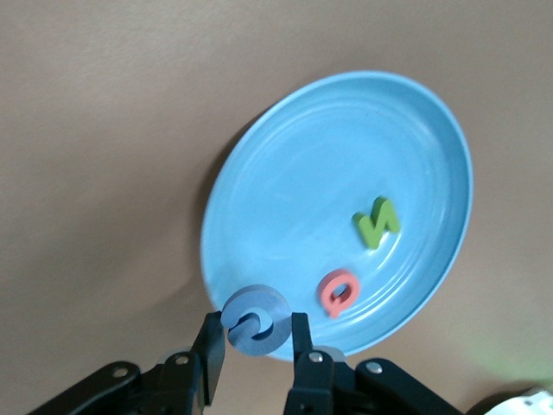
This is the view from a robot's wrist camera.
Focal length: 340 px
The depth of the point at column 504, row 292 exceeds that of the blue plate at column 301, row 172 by 0.124 m.
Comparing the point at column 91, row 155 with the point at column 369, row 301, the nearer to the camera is the point at column 91, row 155.
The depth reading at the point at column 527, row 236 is 0.320 m.
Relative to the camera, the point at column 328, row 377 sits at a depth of 0.105 m.
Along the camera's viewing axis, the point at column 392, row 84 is 0.193 m out.
